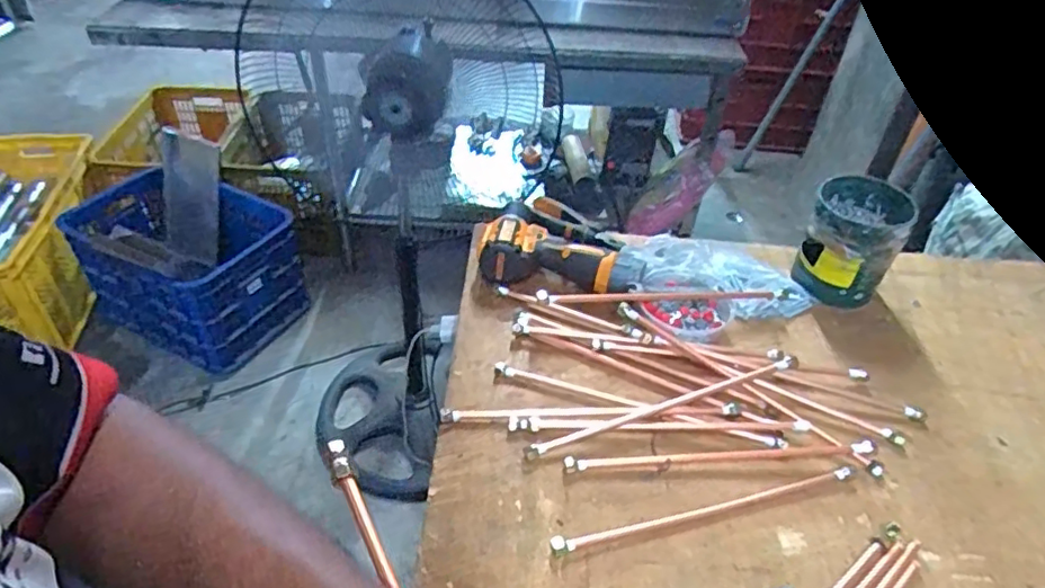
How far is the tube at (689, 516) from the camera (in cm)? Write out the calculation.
Opposite edges: (550, 547), (854, 471)
Real span: about 29.1 cm
Span in the image = sqrt((854 - 550)^2 + (547 - 471)^2) = 313 px
Focal length: about 660 px
Distance from the camera = focal length * real span / span in the image = 660 * 29.1 / 313 = 61.4 cm
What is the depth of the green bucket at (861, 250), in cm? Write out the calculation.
Opposite edges: (876, 177), (832, 306)
Real span: about 17.2 cm
Span in the image = sqrt((876 - 832)^2 + (306 - 177)^2) = 136 px
Distance from the camera = focal length * real span / span in the image = 660 * 17.2 / 136 = 83.5 cm
